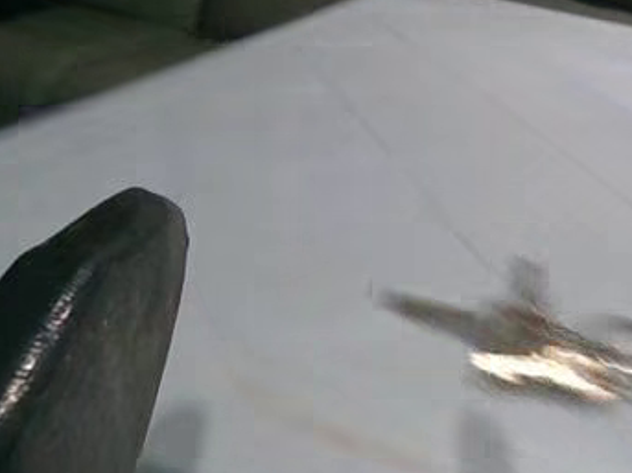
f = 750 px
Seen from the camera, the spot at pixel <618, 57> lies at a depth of 0.671 m.
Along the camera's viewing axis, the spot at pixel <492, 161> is 0.399 m out.
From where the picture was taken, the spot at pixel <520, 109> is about 0.487 m away.
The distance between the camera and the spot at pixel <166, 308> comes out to 0.097 m.
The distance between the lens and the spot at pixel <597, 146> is 0.443 m.
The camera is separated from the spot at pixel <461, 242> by 0.312 m.
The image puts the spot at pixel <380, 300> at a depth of 0.267 m.
